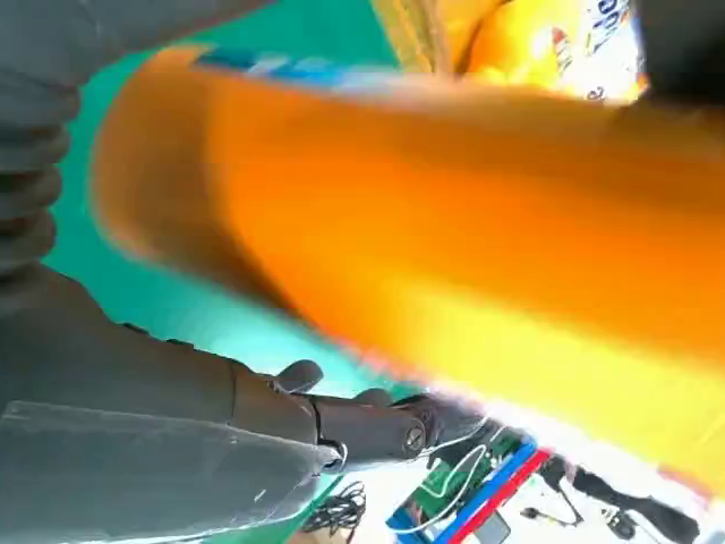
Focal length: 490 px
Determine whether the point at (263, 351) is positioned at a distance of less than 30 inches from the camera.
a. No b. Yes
b. Yes

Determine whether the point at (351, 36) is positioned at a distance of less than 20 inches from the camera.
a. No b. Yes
b. Yes

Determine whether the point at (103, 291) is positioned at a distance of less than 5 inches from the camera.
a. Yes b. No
b. No

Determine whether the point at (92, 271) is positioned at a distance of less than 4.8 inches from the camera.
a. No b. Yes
a. No

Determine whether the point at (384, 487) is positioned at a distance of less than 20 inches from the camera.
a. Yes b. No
b. No

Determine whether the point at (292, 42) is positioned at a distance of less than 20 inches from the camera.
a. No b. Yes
b. Yes

